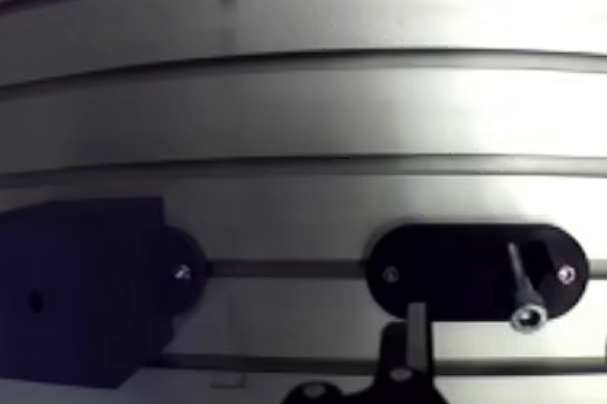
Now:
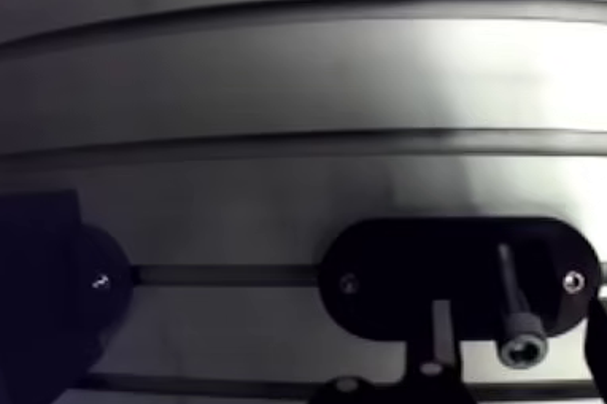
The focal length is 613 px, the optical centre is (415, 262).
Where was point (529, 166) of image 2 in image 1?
[533, 184]
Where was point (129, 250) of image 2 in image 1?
[206, 247]
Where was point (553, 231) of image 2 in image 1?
[551, 235]
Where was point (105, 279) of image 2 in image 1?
[186, 269]
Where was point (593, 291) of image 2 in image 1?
[582, 283]
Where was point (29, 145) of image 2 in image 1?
[120, 158]
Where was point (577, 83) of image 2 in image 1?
[570, 119]
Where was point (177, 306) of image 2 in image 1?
[245, 294]
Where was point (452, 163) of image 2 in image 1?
[472, 181]
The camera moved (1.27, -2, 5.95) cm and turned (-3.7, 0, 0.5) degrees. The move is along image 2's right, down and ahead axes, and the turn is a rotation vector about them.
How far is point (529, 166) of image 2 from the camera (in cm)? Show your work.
Match in image 1: (533, 184)
Lens distortion: small
Corrected for the turn = (533, 184) rotated by (3.7, 0, -0.5) degrees = (533, 142)
Disparity in y = 142 - 166 = -24 px
Pixels from centre = 142 - 262 = -120 px
Depth = (focal length * move down - pixels from centre * move ahead) / disparity = (613 * (-2) - (-120) * 5.95) / (-24) = (-1226 - (-714)) / (-24) = -512 / (-24) = 21.3 cm
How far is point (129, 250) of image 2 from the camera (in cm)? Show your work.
Match in image 1: (206, 247)
Lens distortion: too large to triangulate
Estimated depth ≈ 22.9 cm
